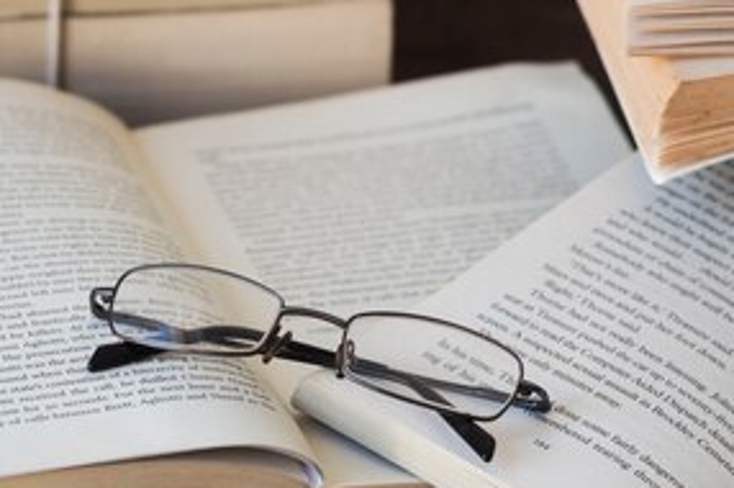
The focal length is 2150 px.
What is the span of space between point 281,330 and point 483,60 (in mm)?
356

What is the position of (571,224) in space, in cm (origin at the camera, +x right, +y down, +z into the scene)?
(8, -1, 90)

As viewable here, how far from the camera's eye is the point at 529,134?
103cm

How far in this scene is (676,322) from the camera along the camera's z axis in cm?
84

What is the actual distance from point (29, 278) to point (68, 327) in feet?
0.12

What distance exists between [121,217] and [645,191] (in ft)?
0.73

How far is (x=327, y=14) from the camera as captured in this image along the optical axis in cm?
105

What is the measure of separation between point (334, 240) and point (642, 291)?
15cm

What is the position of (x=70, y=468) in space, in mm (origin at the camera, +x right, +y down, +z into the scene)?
(-102, 78, 739)

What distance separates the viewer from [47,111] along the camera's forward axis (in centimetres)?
96

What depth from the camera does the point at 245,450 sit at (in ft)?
2.54

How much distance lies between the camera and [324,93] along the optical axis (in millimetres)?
1074

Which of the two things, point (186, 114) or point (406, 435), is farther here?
point (186, 114)

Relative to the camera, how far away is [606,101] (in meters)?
1.13

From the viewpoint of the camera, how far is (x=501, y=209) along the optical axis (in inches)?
38.3

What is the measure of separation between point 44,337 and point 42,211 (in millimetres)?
89

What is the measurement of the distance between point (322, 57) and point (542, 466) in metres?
0.35

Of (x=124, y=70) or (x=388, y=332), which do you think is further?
(x=124, y=70)

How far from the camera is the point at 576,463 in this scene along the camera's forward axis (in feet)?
2.52

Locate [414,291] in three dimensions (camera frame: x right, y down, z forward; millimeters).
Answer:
(20, 20, 905)
